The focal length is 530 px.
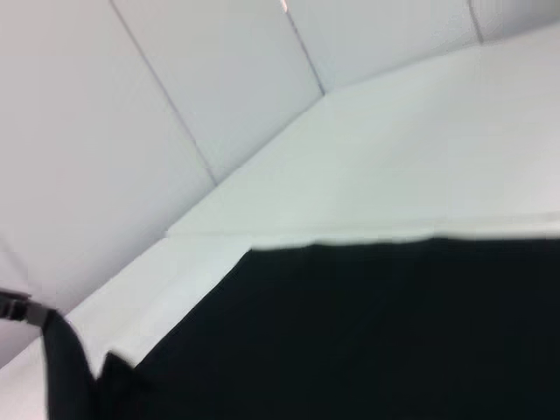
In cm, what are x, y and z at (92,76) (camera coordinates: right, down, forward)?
(-35.1, -24.5, 97.2)

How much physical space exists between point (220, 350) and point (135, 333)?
191 millimetres

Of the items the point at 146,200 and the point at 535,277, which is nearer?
the point at 535,277

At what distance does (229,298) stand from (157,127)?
52.4 centimetres

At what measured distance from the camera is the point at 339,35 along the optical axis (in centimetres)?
120.6

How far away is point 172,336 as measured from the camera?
63.9cm

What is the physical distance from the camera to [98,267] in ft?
3.247

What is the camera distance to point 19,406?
0.680 meters

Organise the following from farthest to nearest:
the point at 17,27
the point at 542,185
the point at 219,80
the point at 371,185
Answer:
the point at 219,80 → the point at 17,27 → the point at 371,185 → the point at 542,185

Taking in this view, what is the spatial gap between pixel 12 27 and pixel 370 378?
2.705ft

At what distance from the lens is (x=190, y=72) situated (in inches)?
43.13

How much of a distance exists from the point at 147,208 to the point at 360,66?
583mm

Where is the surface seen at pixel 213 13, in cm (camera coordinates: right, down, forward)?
(-15.0, -41.7, 112.4)

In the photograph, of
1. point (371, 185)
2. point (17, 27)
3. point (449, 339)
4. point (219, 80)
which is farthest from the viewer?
point (219, 80)

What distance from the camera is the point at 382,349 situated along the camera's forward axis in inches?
17.19

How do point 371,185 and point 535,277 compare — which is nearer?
point 535,277

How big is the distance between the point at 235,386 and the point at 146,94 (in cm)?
70.7

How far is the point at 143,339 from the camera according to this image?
2.214 feet

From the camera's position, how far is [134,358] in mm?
641

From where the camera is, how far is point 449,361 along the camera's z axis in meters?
0.390

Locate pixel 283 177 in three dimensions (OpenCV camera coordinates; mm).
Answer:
(-4, -62, 958)

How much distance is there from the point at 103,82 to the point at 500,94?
68.4 centimetres

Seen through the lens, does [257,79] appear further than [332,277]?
Yes
